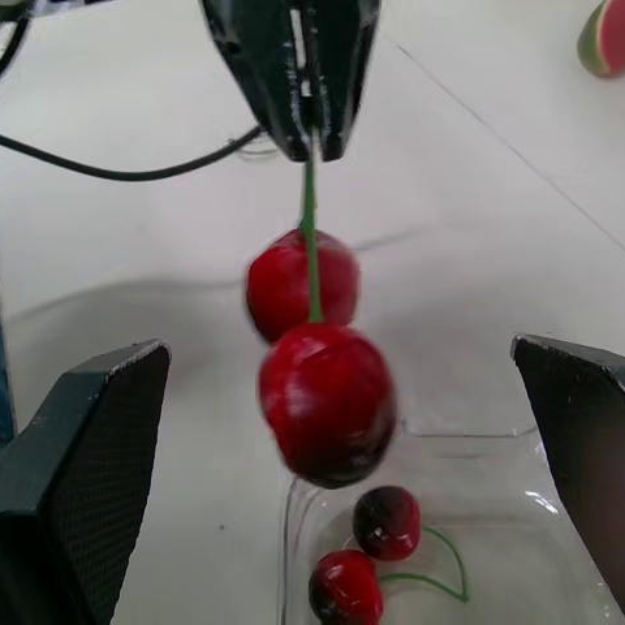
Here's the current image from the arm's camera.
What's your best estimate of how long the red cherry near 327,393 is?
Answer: 30 millimeters
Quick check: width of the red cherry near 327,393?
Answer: 21 millimeters
